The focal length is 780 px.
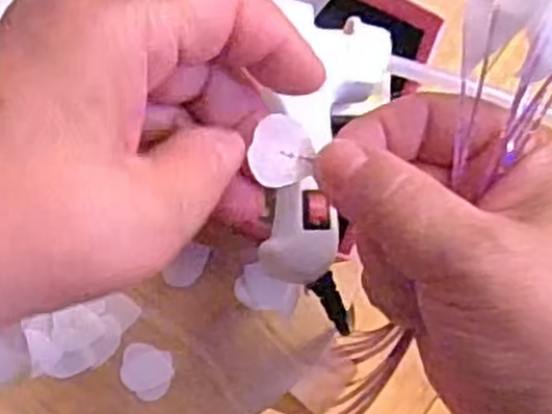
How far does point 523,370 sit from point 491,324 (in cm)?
1.6

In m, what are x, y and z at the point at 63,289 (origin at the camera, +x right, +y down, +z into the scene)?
(-0.049, 0.019, 0.175)

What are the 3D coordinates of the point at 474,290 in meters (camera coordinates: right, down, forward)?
(0.052, 0.023, 0.217)

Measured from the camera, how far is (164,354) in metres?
0.33

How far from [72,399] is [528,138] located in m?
0.20

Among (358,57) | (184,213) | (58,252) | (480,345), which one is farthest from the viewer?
(358,57)

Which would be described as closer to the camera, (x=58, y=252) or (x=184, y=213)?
(x=58, y=252)

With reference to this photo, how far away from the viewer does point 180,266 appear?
0.34 metres

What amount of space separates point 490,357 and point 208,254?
152 mm

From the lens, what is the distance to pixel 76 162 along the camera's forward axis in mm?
174

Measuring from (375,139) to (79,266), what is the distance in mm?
108

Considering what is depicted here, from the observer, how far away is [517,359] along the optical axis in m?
0.22

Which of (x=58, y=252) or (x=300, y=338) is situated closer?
(x=58, y=252)

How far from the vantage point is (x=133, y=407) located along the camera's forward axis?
12.83 inches

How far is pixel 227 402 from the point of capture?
337 mm

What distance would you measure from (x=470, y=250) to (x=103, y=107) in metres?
0.10

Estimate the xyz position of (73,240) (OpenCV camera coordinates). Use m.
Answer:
(-0.046, 0.007, 0.174)

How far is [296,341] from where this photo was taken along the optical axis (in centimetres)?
35.0

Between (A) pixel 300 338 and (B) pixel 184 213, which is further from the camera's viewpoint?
(A) pixel 300 338

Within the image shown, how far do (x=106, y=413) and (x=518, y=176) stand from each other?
189 millimetres

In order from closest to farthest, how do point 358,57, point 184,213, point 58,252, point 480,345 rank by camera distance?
1. point 58,252
2. point 184,213
3. point 480,345
4. point 358,57

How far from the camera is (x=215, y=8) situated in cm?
19.8

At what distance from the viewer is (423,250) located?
0.22 m
